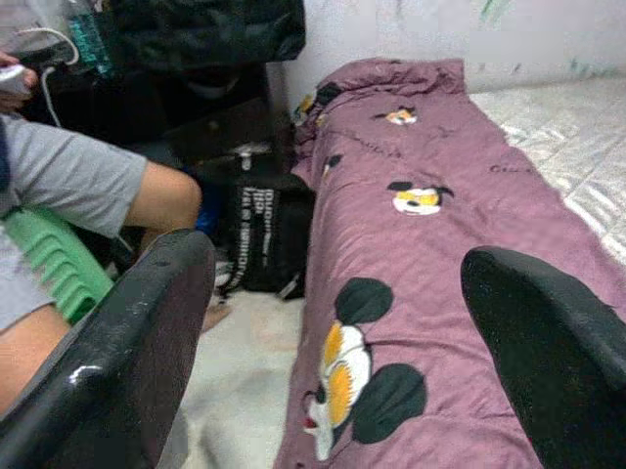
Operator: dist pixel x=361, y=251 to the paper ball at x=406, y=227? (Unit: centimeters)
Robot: not in the image
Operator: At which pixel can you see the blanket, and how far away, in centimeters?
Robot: x=430, y=254, 65.6 centimetres
